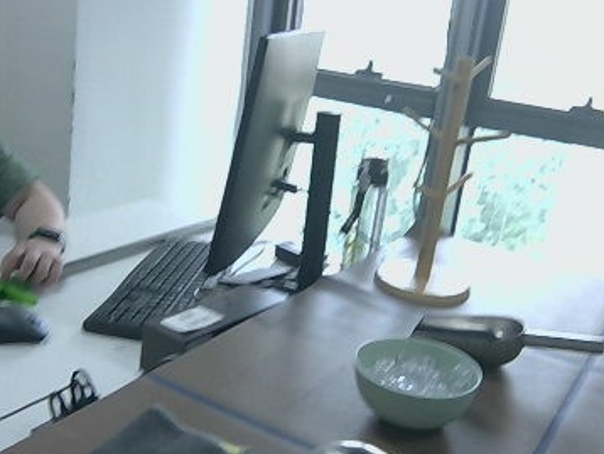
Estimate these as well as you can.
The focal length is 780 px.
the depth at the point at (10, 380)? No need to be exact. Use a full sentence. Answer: Looking through the camera, the point at (10, 380) is about 42 in away.
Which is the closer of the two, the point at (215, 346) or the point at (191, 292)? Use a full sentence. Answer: Comparing how far the point at (215, 346) and the point at (191, 292) are from the camera, the nearer is the point at (215, 346).
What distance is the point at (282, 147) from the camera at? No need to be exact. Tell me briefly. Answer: The depth of the point at (282, 147) is 52 in.
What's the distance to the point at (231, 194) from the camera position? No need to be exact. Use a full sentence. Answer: The point at (231, 194) has a depth from the camera of 42 in.
